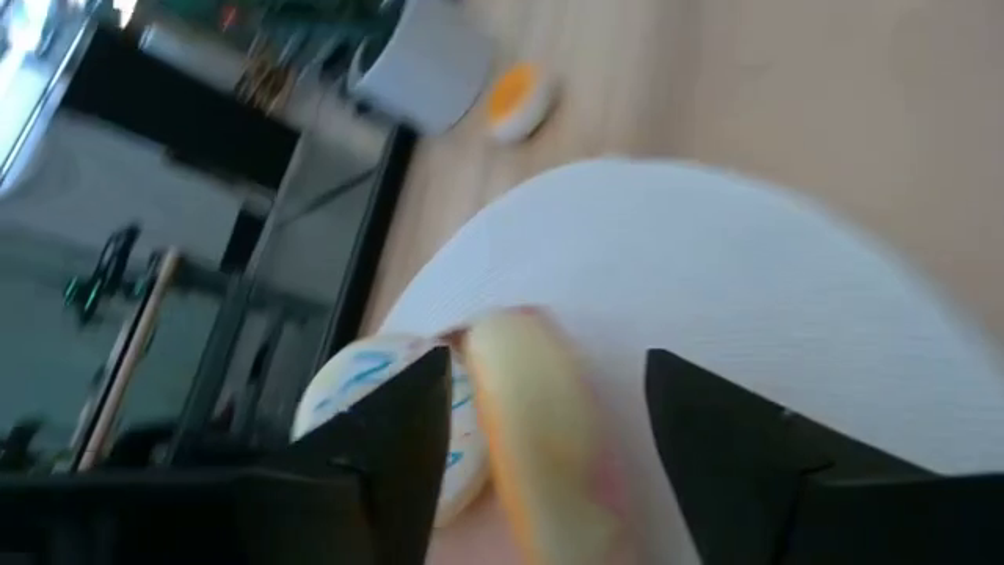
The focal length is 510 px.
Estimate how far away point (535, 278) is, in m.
0.252
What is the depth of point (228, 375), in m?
2.449
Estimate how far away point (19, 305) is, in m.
3.128
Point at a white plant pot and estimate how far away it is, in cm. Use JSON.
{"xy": [424, 80], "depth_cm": 36.5}
